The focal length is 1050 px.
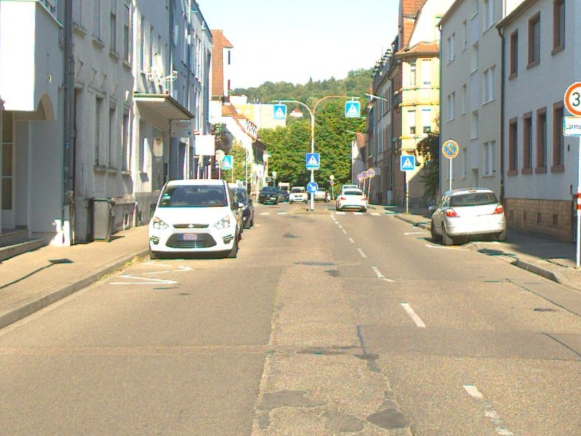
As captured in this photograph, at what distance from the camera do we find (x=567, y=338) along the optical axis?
415 inches

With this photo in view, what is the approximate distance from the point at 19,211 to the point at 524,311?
541 inches

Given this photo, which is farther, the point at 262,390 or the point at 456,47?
the point at 456,47

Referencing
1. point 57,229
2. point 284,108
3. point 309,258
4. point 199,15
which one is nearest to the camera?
point 309,258

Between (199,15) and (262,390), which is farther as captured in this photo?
(199,15)

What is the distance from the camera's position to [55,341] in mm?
10436

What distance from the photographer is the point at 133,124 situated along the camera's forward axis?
3418cm

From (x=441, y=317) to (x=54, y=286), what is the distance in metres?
5.80

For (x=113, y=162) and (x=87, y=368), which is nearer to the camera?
(x=87, y=368)

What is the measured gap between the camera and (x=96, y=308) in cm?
1315

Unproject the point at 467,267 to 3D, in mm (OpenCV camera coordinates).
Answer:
(3411, 918, 20054)

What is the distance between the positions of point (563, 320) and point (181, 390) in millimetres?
6065

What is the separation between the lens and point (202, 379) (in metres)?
8.06

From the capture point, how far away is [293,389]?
7584 millimetres

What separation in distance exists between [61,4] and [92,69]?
3467 mm

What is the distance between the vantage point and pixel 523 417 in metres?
6.82

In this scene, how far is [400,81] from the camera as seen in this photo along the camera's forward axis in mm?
76947

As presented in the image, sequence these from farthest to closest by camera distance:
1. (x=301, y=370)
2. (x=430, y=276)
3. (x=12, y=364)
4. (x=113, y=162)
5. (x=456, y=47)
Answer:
(x=456, y=47) → (x=113, y=162) → (x=430, y=276) → (x=12, y=364) → (x=301, y=370)

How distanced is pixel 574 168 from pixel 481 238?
152 inches

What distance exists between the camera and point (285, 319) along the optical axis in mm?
11639

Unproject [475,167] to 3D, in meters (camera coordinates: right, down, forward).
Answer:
(7.88, -2.04, 44.07)

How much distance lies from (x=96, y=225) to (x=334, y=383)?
19475 mm

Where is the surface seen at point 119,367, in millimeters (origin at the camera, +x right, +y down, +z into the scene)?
(-1401, 1166, 8768)
